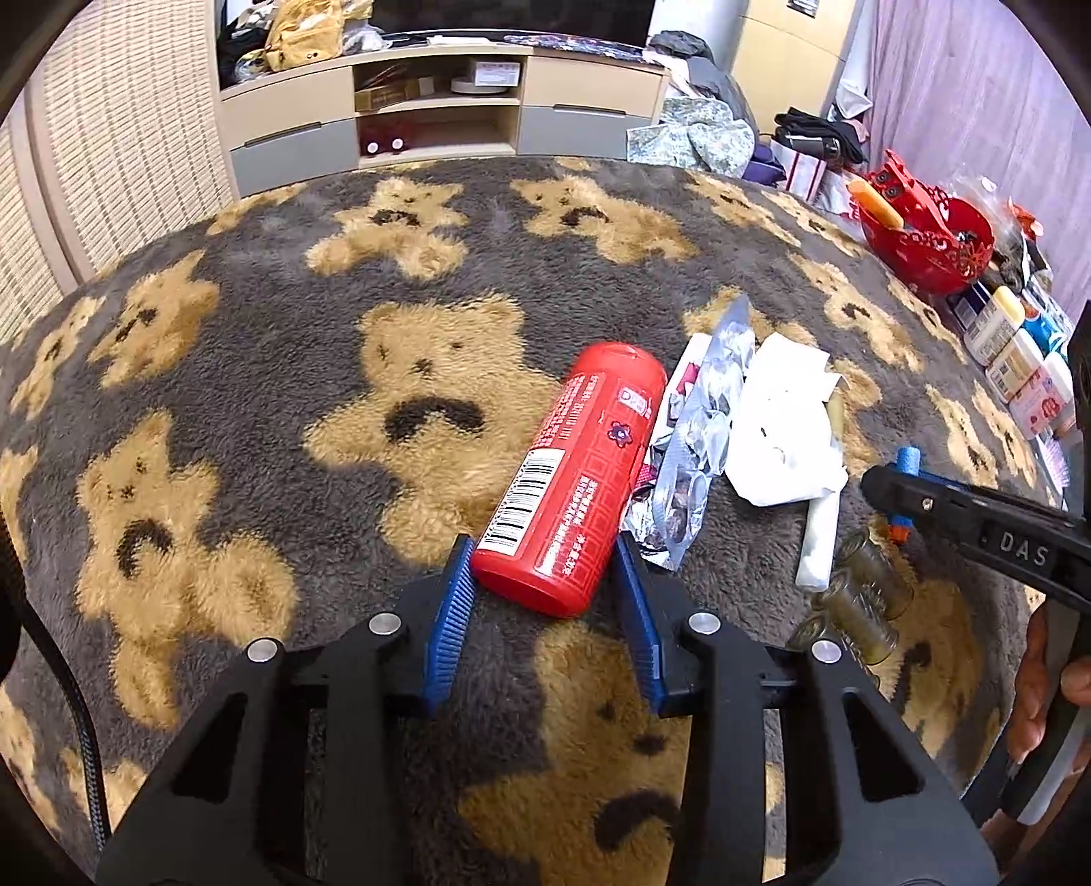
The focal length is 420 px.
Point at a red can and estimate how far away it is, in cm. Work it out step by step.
Pixel: (580, 478)
Edge pixels: (527, 452), (628, 499)
Span in pixels = √((628 - 527)² + (499 - 452)²) = 111 px
True span ≈ 3.2 cm
Distance = focal length · true span / span in pixels = 420 · 3.2 / 111 = 12.1 cm
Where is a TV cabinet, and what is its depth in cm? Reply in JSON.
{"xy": [444, 116], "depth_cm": 106.4}
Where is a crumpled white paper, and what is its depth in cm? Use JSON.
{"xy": [785, 430], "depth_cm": 14.5}
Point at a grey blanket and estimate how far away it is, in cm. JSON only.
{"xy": [287, 328], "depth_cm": 16.5}
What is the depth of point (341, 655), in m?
0.062
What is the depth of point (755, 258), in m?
0.256
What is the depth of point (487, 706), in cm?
9.8
